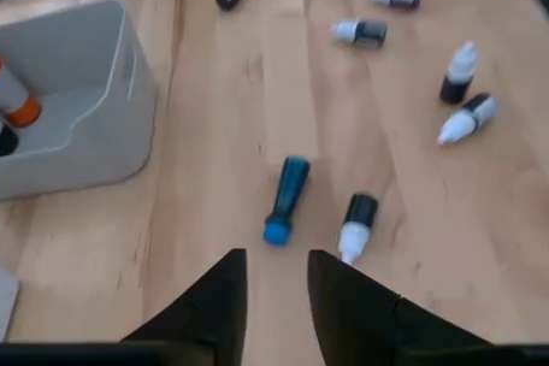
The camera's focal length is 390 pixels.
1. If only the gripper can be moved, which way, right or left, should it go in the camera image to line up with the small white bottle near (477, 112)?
right
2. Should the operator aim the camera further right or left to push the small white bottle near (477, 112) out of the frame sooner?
left
